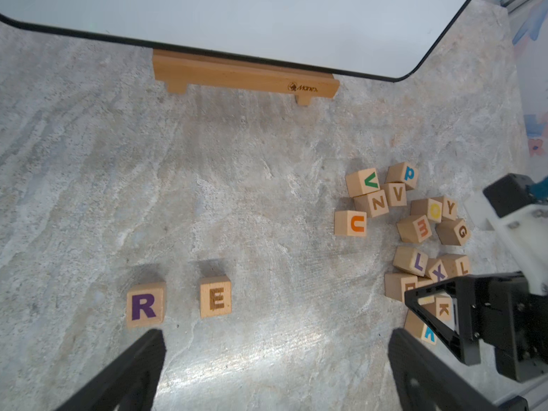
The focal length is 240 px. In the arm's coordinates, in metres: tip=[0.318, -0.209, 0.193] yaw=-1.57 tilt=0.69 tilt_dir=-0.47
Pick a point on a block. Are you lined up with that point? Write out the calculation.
Block: pixel (146, 297)
Where the gripper would land, going straight down: (224, 277)
Offset right in the picture ≈ -0.069 m
Offset up in the picture ≈ -0.012 m
Picture right, in the arm's axes = (cos(yaw), sin(yaw)) = (cos(-1.57), sin(-1.57)) = (0.001, -1.000)
Picture up, in the arm's axes = (-sin(yaw), cos(yaw)) = (1.000, 0.001)
Move = offset right × picture right + offset up × picture up = -0.069 × (0.001, -1.000) + (-0.012) × (1.000, 0.001) = (-0.012, 0.069) m
New position = tip + move = (0.318, -0.209) + (-0.012, 0.069) = (0.306, -0.140) m
Distance to move = √((-0.012)² + 0.069²) = 0.070 m
Lined up (within 0.02 m)? 0.070 ≥ 0.02, so no
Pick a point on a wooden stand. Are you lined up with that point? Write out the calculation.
Wooden stand: pixel (181, 70)
Where the gripper would land, going straight down: (224, 277)
Offset right in the picture ≈ -0.049 m
Offset up in the picture ≈ 0.179 m
Picture right, in the arm's axes = (cos(yaw), sin(yaw)) = (cos(-1.57), sin(-1.57)) = (0.001, -1.000)
Picture up, in the arm's axes = (-sin(yaw), cos(yaw)) = (1.000, 0.001)
Move = offset right × picture right + offset up × picture up = -0.049 × (0.001, -1.000) + 0.179 × (1.000, 0.001) = (0.179, 0.049) m
New position = tip + move = (0.318, -0.209) + (0.179, 0.049) = (0.497, -0.160) m
Distance to move = √(0.179² + 0.049²) = 0.186 m
Lined up (within 0.02 m)? 0.186 ≥ 0.02, so no
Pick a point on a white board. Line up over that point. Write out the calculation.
White board: pixel (354, 31)
Where the gripper would land, going straight down: (224, 277)
Offset right in the picture ≈ 0.115 m
Offset up in the picture ≈ 0.234 m
Picture right, in the arm's axes = (cos(yaw), sin(yaw)) = (cos(-1.57), sin(-1.57)) = (0.001, -1.000)
Picture up, in the arm's axes = (-sin(yaw), cos(yaw)) = (1.000, 0.001)
Move = offset right × picture right + offset up × picture up = 0.115 × (0.001, -1.000) + 0.234 × (1.000, 0.001) = (0.234, -0.115) m
New position = tip + move = (0.318, -0.209) + (0.234, -0.115) = (0.552, -0.324) m
Distance to move = √(0.234² + (-0.115)²) = 0.261 m
Lined up already (within 0.02 m)? 0.261 ≥ 0.02, so no
